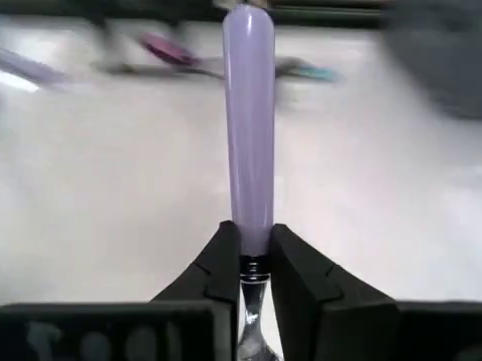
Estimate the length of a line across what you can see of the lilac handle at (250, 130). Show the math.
Real size ≈ 1.5 cm
Endpoints: (228, 131), (273, 129)
Size in pixels = sqrt((273 - 228)^2 + (131 - 129)^2) = 45 px
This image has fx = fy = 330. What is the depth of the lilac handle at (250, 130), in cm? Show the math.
Depth = focal length * real size / size in pixels = 330 * 1.5 / 45 = 11.0 cm
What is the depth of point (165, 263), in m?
0.194
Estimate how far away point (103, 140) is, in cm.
26.9
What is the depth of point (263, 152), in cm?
10.5
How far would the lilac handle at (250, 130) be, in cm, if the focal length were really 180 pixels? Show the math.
Depth = focal length * real size / size in pixels = 180 * 1.5 / 45 = 6.0 cm
